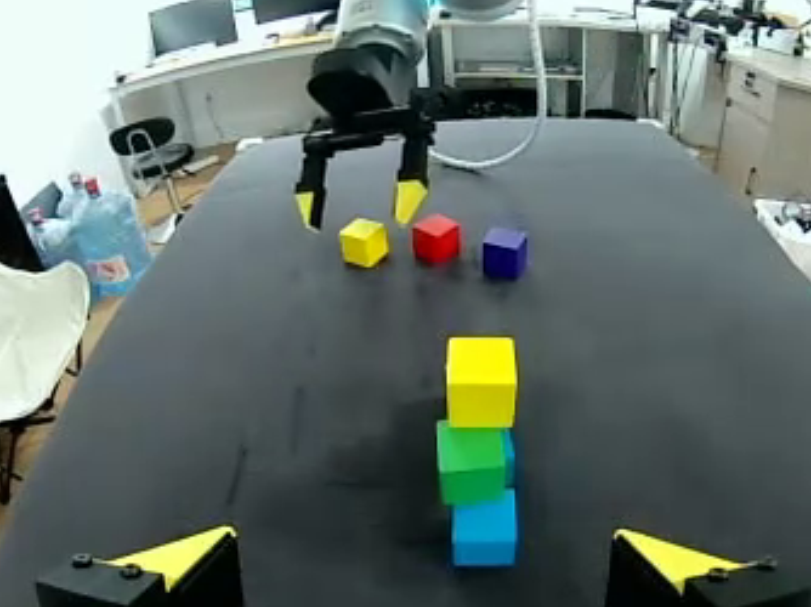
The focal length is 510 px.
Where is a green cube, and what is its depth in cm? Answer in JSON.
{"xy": [472, 455], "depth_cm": 23.0}
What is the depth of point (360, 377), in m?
0.355
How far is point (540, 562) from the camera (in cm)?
24.7
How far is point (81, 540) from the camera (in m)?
0.262
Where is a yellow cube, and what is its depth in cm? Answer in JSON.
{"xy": [481, 362], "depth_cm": 23.2}
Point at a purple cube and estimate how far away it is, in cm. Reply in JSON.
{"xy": [503, 244], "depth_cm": 41.0}
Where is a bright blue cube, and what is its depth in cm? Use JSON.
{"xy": [486, 523], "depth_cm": 23.3}
